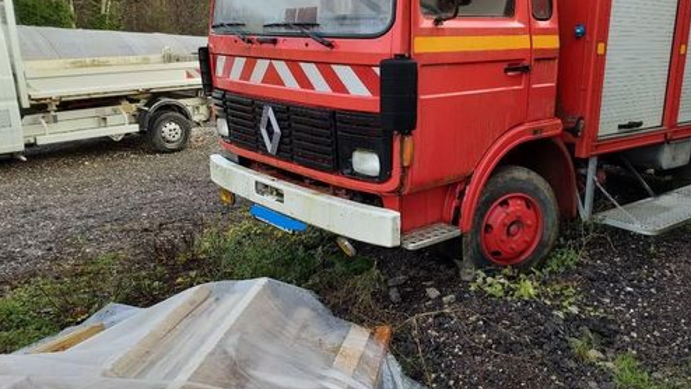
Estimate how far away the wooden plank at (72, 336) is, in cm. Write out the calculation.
Edge pixels: (36, 353), (101, 322)
Actual size: about 35.7 cm
Size in the image = sqrt((101 - 36)^2 + (353 - 322)^2) = 72 px
Focal length: about 610 px
Depth = focal length * actual size / size in the image = 610 * 35.7 / 72 = 302.5 cm
